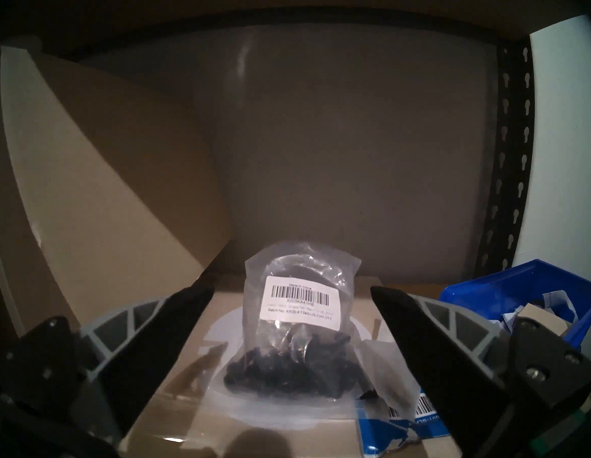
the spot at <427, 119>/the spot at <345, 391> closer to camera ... spot at <345, 391>
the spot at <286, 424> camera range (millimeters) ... 119
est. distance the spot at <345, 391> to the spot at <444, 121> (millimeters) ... 347
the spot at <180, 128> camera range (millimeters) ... 249
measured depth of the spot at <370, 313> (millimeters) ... 223
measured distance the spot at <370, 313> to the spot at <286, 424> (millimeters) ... 130
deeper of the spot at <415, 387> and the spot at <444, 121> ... spot at <444, 121>
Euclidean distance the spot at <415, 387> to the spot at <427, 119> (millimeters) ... 319
